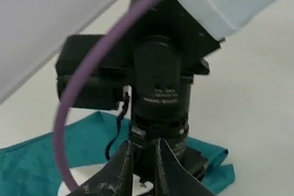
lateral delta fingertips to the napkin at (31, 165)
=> Maybe 17.2 cm left.
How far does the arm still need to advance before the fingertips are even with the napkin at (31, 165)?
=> Around 19.2 cm to go.
